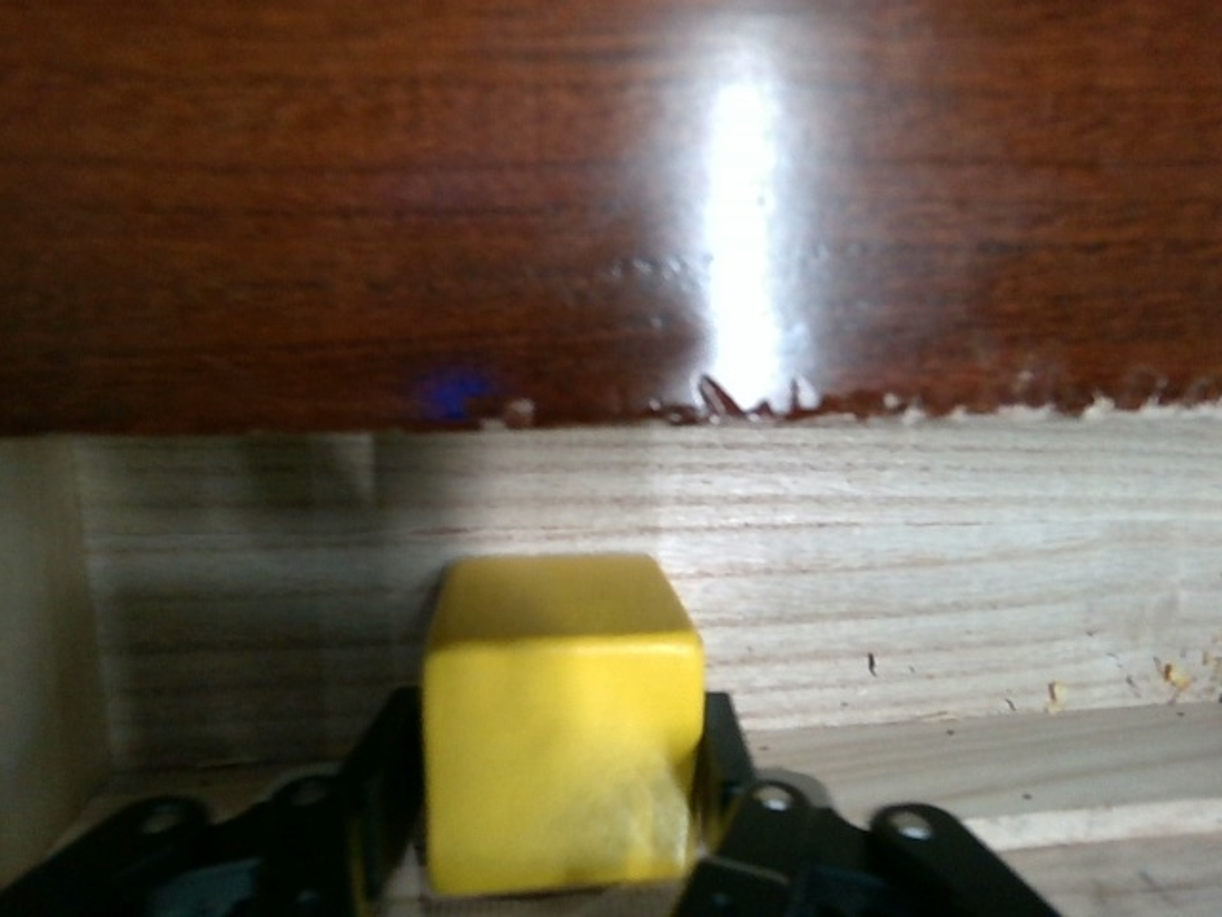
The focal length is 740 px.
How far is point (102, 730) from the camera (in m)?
0.165
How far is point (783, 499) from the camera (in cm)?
18.0
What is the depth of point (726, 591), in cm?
18.2
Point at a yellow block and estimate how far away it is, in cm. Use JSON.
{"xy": [566, 660], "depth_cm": 12.7}
